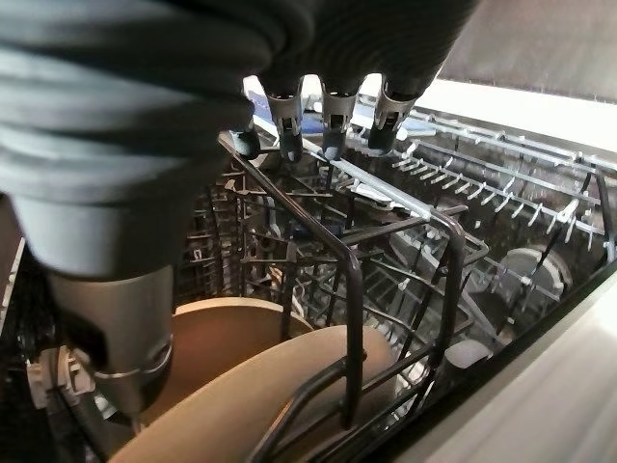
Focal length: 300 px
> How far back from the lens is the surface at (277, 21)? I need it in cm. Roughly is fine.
About 6 cm.
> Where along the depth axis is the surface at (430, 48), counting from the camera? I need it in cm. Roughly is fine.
About 8 cm.
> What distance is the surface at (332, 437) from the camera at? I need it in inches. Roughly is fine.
About 6 in.
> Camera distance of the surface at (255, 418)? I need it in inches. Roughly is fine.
About 5 in.
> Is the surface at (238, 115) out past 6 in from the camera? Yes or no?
No.
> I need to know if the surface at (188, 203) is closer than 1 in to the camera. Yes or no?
No.
